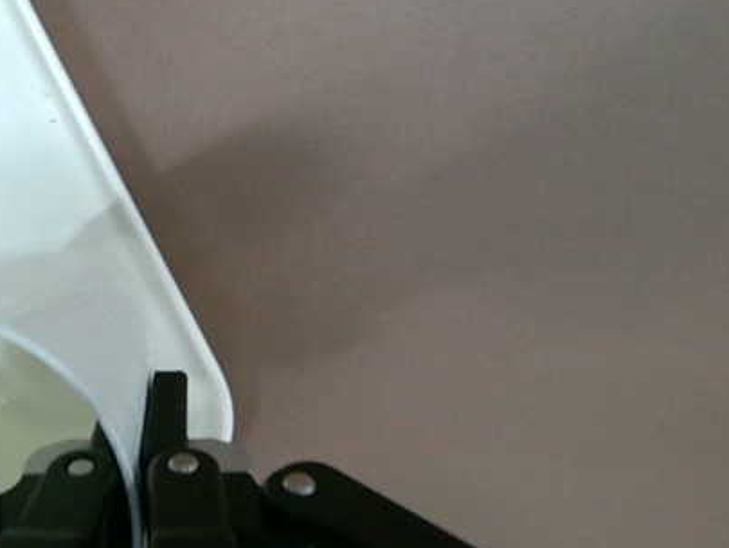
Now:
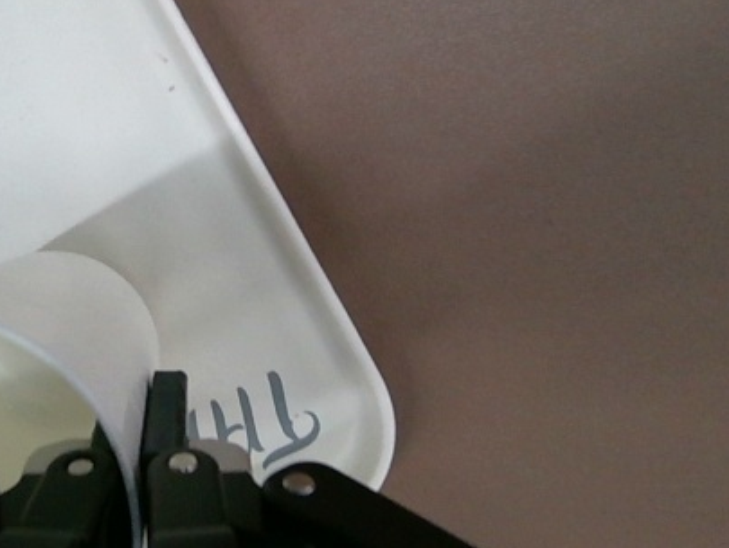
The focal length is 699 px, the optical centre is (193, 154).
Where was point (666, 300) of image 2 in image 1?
[462, 306]
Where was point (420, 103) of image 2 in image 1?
[264, 139]
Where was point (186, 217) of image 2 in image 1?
[64, 232]
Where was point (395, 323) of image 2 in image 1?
[242, 324]
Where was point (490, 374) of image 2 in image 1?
[320, 366]
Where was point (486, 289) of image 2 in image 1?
[318, 296]
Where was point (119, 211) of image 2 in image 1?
[6, 226]
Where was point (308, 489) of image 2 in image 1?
on the gripper
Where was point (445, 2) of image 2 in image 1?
[286, 54]
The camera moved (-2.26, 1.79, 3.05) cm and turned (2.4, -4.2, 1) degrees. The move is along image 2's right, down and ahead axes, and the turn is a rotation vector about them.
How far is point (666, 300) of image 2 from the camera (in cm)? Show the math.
In image 1: (462, 306)
Lens distortion: small
Without the rotation = (462, 306) rotated by (-2.4, 4.2, -1) degrees = (529, 337)
Shift in x = 529 − 666 = -137 px
Pixels from centre = 529 − 193 = 336 px
Depth = (focal length × move right − pixels from centre × move ahead) ÷ shift = (699 × (-2.26) − 336 × 3.05) ÷ (-137) = (-1579.74 − 1024.8) ÷ (-137) = -2604.54 ÷ (-137) = 19.0 cm
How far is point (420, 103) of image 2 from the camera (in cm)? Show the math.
In image 1: (264, 139)
Lens distortion: small
Without the rotation = (264, 139) rotated by (-2.4, 4.2, -1) degrees = (316, 167)
Shift in x = 316 − 420 = -104 px
Pixels from centre = 316 − 193 = 123 px
Depth = (focal length × move right − pixels from centre × move ahead) ÷ shift = (699 × (-2.26) − 123 × 3.05) ÷ (-104) = (-1579.74 − 375.15) ÷ (-104) = -1954.89 ÷ (-104) = 18.8 cm
